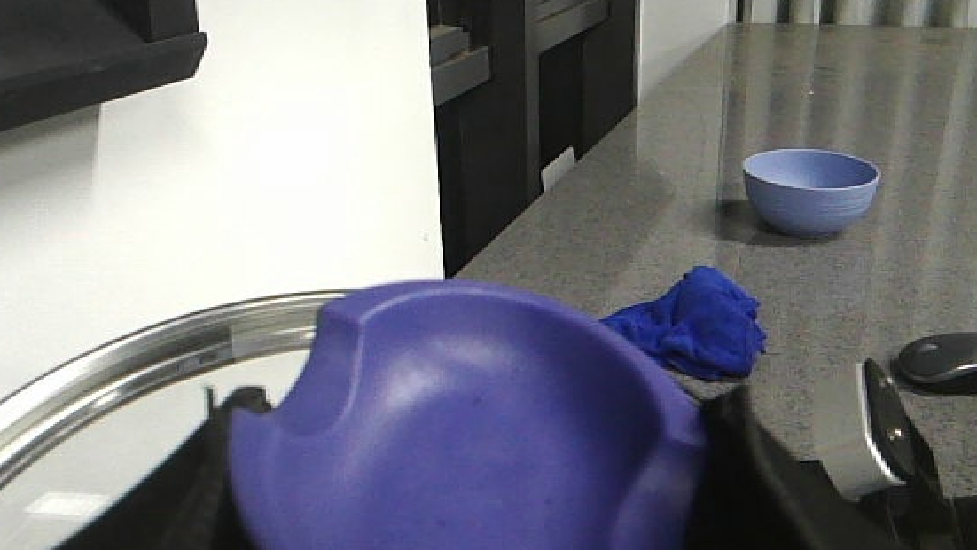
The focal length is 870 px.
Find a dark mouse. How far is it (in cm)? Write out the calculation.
Location: (961, 362)
Edges: (961, 332), (961, 394)
Apparent size = 394 - 332 = 62 px
Actual size ≈ 5.1 cm
Distance from the camera = focal length * actual size / apparent size = 870 * 5.1 / 62 = 71.6 cm
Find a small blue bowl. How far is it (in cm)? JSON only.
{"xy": [809, 192], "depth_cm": 94.8}
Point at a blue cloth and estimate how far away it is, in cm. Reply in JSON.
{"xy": [692, 325], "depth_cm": 76.7}
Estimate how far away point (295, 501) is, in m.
0.10
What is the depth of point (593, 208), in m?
1.12
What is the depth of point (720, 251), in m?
0.98
